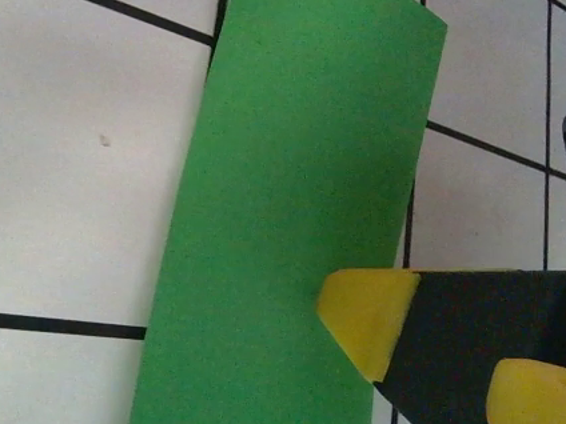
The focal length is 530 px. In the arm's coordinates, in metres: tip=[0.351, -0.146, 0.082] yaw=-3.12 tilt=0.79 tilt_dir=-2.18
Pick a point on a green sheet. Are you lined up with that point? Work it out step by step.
Green sheet: at (250, 415)
Spot straight below the gripper: (105, 338)
Error right in the picture: about 0.049 m
Error up in the picture: about -0.027 m
Picture right, in the arm's axes = (cos(yaw), sin(yaw)) = (cos(-3.12), sin(-3.12)) = (-1.000, -0.022)
Picture up, in the arm's axes = (-sin(yaw), cos(yaw)) = (0.022, -1.000)
Move = error right * picture right + error up * picture up = 0.049 * (-1.000, -0.022) + (-0.027) * (0.022, -1.000) = (-0.050, 0.026) m
New position = tip + move = (0.351, -0.146) + (-0.050, 0.026) = (0.301, -0.120) m
Distance to move = sqrt((-0.050)^2 + 0.026^2) = 0.056 m
Lined up (within 0.02 m)? 0.056 >= 0.02, so no
